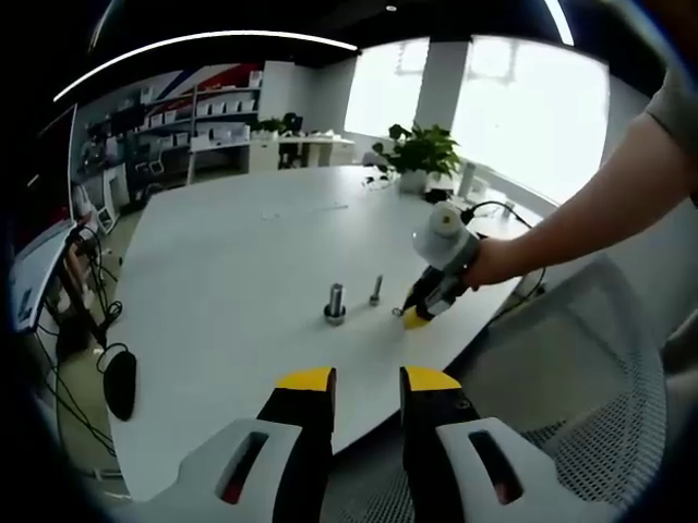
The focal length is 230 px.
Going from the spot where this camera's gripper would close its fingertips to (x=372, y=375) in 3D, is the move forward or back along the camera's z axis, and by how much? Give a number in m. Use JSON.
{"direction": "forward", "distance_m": 0.168}

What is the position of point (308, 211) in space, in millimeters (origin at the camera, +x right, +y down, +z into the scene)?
(-180, -171, 701)

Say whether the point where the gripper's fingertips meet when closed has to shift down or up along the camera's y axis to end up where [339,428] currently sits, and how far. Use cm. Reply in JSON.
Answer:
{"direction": "down", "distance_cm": 14.1}

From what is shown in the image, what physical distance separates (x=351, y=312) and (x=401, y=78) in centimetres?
402.2

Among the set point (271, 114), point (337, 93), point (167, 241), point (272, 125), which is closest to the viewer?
point (167, 241)

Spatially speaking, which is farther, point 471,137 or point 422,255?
point 471,137

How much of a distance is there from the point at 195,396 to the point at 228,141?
129.43 inches

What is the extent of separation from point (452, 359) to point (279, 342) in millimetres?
267

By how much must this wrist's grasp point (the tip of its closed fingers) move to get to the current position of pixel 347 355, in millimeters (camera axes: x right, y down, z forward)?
(-23, 77, 189)

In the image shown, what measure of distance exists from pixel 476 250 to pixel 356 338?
0.216 meters

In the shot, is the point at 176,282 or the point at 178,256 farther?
the point at 178,256

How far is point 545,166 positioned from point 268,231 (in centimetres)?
278.1

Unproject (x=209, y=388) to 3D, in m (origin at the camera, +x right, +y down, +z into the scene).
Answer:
(-0.203, 0.160, 0.220)

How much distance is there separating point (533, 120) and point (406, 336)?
9.407 feet

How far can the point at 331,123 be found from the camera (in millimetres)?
4276

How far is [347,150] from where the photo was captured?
3369mm

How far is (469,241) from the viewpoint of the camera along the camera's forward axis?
0.863 ft

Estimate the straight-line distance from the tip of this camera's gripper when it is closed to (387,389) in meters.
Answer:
0.193

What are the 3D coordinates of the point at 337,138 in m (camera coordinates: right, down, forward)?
(-0.451, -2.078, 3.353)

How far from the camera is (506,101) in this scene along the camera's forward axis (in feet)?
5.955

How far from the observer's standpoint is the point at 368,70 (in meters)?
3.172

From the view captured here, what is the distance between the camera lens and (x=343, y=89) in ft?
12.251

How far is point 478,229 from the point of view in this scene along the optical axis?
84.6cm

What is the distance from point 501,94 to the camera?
5.945ft

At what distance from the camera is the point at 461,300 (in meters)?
0.459

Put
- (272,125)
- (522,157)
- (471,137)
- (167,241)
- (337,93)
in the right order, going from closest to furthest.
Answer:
(167,241)
(522,157)
(471,137)
(272,125)
(337,93)

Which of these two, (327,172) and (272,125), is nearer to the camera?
(327,172)
